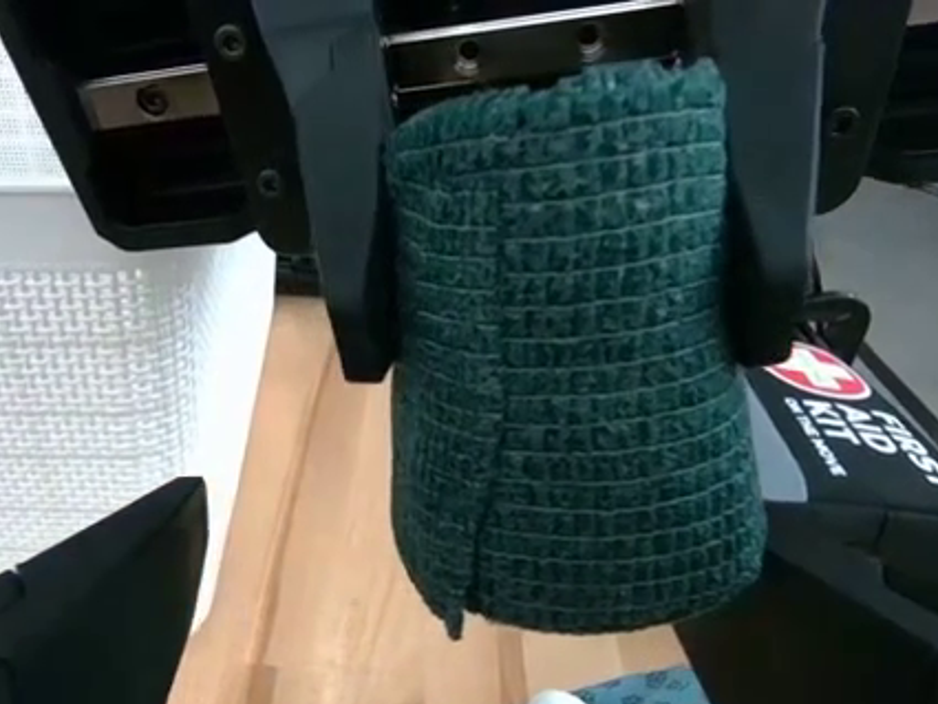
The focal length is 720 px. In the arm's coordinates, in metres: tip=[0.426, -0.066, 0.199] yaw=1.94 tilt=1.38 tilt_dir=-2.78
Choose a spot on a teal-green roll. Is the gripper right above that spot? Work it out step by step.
Teal-green roll: pixel (577, 340)
Spot straight below the gripper: below the image
Offset right in the image: about 0.010 m
Offset up in the image: about -0.017 m (measured in the arm's xy plane; from this camera angle, the point appears above the landing spot)
Image right, in the arm's axes = (cos(yaw), sin(yaw)) = (cos(1.94), sin(1.94)) = (-0.361, 0.933)
Image up, in the arm's axes = (-sin(yaw), cos(yaw)) = (-0.933, -0.361)
Move = offset right * image right + offset up * image up = 0.010 * (-0.361, 0.933) + (-0.017) * (-0.933, -0.361) = (0.012, 0.015) m
New position = tip + move = (0.426, -0.066) + (0.012, 0.015) = (0.438, -0.051) m
Length of the move = sqrt(0.012^2 + 0.015^2) = 0.019 m
Lined up (within 0.02 m)? 0.019 < 0.02, so yes
